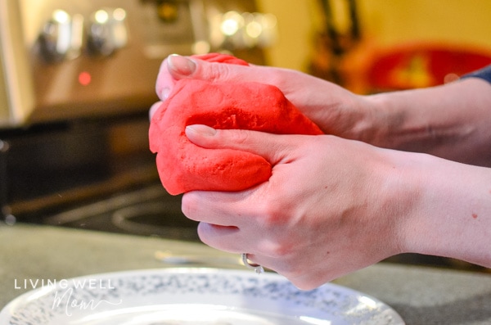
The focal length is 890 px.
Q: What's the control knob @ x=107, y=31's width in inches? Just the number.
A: 1.9
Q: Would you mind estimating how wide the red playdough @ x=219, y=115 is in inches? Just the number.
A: 3.4
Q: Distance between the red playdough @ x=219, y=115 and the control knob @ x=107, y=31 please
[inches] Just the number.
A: 14.4
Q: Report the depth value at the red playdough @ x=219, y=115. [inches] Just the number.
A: 20.7
